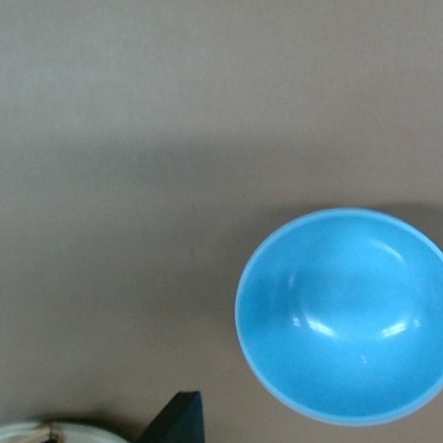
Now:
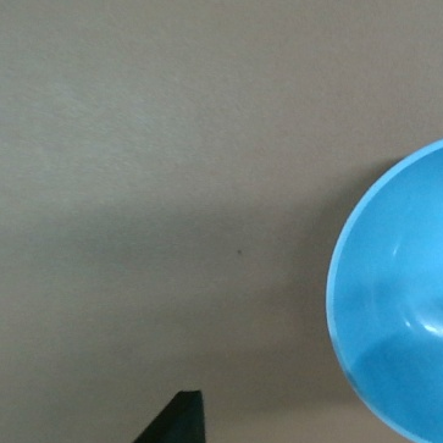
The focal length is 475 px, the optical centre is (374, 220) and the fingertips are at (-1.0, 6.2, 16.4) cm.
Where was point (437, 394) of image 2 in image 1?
[302, 372]
